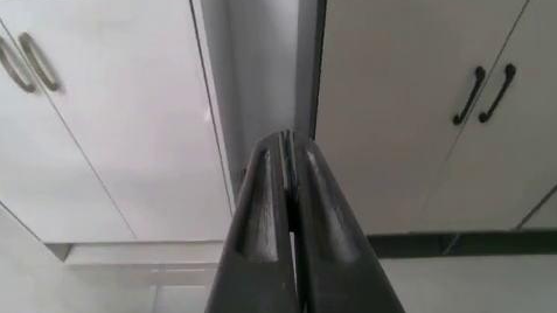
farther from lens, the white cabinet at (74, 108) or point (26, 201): Point (26, 201)
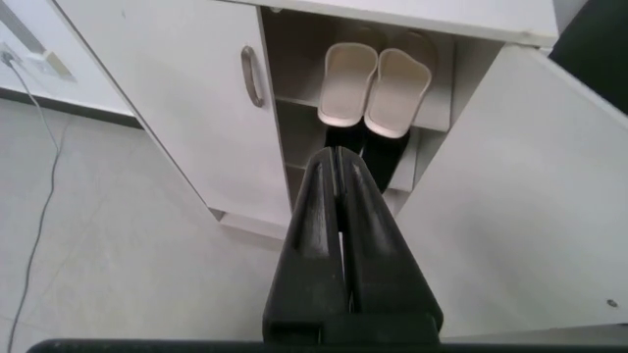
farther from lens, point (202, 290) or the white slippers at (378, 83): Point (202, 290)
